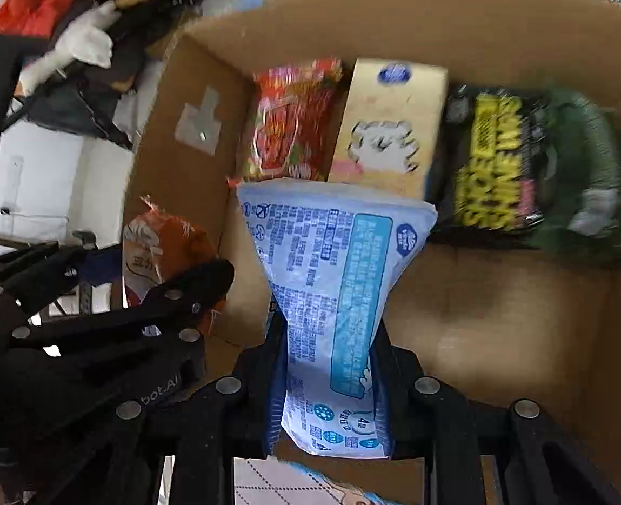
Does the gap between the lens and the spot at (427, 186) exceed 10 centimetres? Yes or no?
yes
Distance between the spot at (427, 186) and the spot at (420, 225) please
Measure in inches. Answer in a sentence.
Measured in 3D, the distance from the spot at (427, 186) to the spot at (420, 225) is 4.2 inches.
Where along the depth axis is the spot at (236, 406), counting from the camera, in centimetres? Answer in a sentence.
Looking through the camera, the spot at (236, 406) is about 7.5 centimetres away.
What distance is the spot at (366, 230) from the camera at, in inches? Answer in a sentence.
In camera coordinates, the spot at (366, 230) has a depth of 3.8 inches.
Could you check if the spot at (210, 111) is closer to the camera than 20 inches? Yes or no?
yes
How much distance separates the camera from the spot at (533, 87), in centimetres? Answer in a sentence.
The depth of the spot at (533, 87) is 17.7 centimetres.
